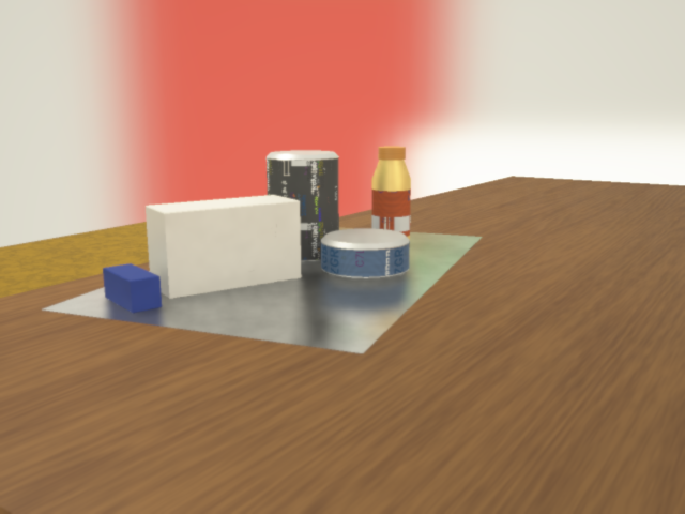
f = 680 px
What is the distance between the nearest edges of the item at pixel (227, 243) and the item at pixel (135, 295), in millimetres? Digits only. 15
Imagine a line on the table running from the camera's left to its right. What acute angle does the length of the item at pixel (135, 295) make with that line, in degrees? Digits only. 50
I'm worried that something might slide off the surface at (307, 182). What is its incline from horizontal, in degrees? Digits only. 90
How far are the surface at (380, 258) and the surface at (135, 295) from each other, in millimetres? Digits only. 215
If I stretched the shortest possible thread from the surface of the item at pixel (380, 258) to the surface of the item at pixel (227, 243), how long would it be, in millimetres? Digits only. 24
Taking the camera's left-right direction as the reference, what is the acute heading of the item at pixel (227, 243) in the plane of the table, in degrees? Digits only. 33
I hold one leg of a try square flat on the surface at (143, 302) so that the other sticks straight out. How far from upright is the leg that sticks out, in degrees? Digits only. 90
